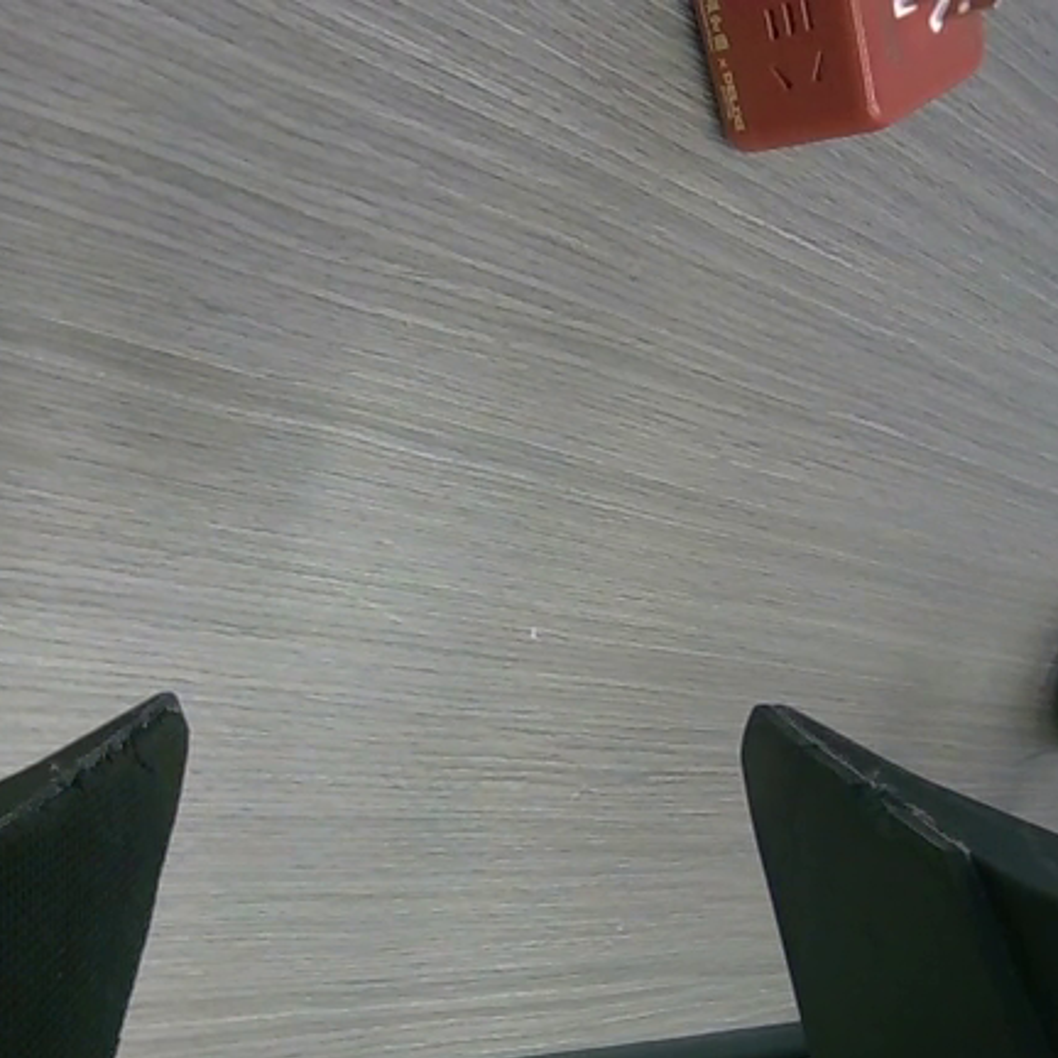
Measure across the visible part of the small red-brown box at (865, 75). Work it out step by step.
Real size ~ 7.5 cm
Endpoints: (711, 75), (971, 75)
Size in the image = 971 - 711 = 260 px
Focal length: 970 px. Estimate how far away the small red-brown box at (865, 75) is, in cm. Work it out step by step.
Depth = focal length * real size / size in the image = 970 * 7.5 / 260 = 28.0 cm
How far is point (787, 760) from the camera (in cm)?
12.9
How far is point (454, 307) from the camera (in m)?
0.285
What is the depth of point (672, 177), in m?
0.310
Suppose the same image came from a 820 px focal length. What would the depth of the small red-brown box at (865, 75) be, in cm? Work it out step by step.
Depth = focal length * real size / size in the image = 820 * 7.5 / 260 = 23.7 cm
